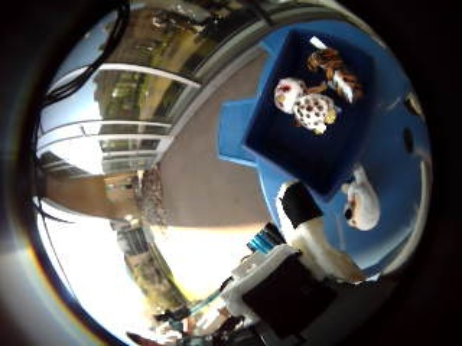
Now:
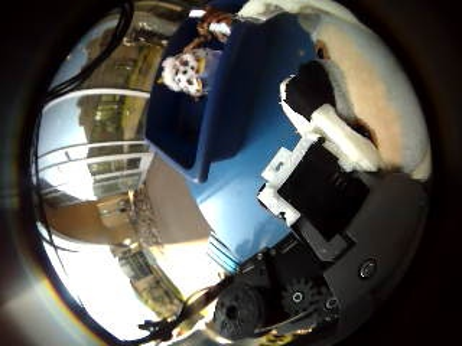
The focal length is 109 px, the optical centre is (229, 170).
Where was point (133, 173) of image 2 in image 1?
[148, 154]
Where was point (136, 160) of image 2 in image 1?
[154, 142]
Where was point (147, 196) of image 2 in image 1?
[159, 177]
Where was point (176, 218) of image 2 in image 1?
[189, 203]
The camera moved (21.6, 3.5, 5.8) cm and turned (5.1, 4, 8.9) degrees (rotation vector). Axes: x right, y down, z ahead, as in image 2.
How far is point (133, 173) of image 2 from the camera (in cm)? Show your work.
Match in image 1: (148, 154)
Lens distortion: too large to triangulate
Depth ≈ 251.2 cm
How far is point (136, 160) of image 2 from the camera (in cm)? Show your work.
Match in image 1: (154, 142)
Lens distortion: too large to triangulate
Depth ≈ 213.6 cm
